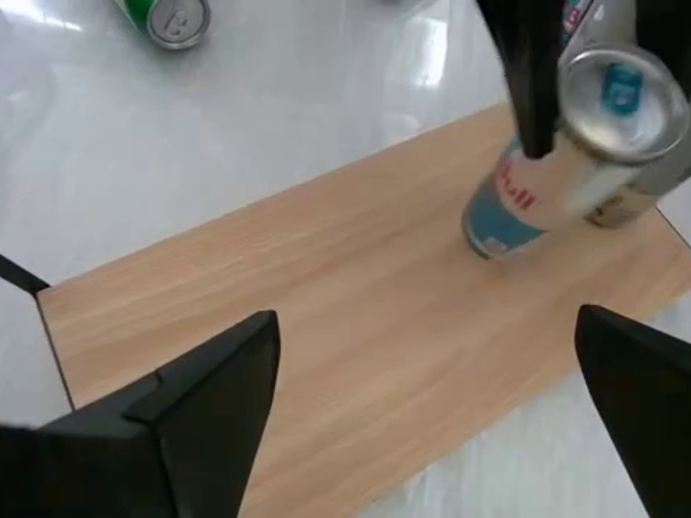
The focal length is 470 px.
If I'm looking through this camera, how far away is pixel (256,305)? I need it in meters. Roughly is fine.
Around 0.29 meters.

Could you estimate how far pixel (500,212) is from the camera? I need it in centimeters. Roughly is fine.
Around 25 centimeters.

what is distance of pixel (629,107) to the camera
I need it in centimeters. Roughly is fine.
Around 16 centimeters.

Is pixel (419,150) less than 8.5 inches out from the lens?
No.

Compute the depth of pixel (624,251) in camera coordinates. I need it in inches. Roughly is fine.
Around 12 inches.

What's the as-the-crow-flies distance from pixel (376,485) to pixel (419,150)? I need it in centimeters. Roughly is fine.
Around 22 centimeters.

